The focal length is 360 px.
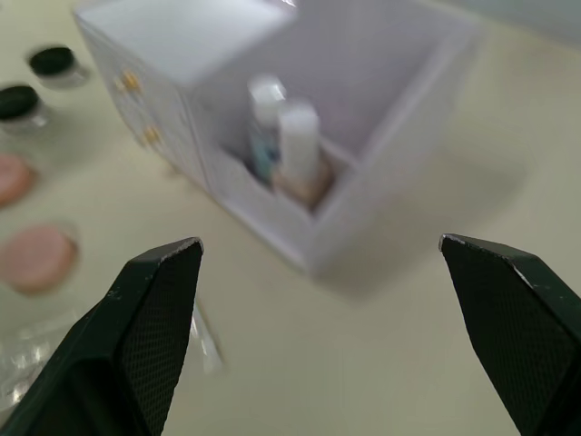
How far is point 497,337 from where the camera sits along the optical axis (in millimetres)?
76

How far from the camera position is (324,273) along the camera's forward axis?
0.944ft

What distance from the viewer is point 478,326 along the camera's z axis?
84mm

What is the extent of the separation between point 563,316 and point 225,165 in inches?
9.85

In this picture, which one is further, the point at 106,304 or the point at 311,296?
the point at 311,296

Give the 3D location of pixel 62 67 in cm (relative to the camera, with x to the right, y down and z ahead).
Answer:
(-27.5, -17.6, 42.5)

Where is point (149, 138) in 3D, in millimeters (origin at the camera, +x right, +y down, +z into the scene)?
(-139, -74, 350)

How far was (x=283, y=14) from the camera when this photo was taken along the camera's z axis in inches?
11.57

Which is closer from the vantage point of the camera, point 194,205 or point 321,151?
point 321,151

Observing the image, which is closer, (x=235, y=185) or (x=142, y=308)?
(x=142, y=308)

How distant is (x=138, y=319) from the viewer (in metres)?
0.061

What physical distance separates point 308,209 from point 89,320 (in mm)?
202

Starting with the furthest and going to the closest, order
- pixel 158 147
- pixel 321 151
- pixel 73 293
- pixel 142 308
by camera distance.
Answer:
pixel 158 147, pixel 73 293, pixel 321 151, pixel 142 308

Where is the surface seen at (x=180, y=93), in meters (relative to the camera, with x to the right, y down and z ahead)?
(-0.076, -0.083, 0.244)

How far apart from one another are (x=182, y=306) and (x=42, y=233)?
0.293 meters

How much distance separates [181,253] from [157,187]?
28.2 cm

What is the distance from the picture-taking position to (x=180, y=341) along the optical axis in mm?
82

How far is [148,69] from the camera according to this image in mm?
263

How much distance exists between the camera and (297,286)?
282mm

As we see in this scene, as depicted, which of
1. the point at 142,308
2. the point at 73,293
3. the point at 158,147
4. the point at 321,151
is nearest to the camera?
the point at 142,308

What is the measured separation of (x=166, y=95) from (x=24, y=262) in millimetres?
183

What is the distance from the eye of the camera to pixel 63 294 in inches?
10.94
